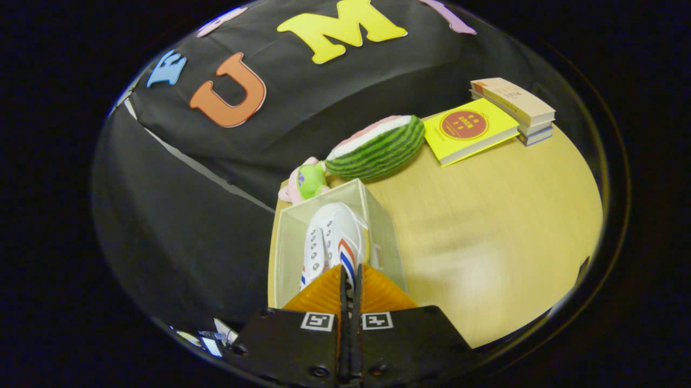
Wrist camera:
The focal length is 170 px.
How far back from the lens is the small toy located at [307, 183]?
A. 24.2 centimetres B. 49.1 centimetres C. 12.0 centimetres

B

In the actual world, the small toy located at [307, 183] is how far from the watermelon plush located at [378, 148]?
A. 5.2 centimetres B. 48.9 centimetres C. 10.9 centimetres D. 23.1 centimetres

D

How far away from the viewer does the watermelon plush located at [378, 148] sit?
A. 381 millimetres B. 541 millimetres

A

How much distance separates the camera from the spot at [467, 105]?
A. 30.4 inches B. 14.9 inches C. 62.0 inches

B

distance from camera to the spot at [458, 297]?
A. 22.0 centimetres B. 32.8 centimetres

A

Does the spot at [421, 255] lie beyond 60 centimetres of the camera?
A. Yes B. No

B

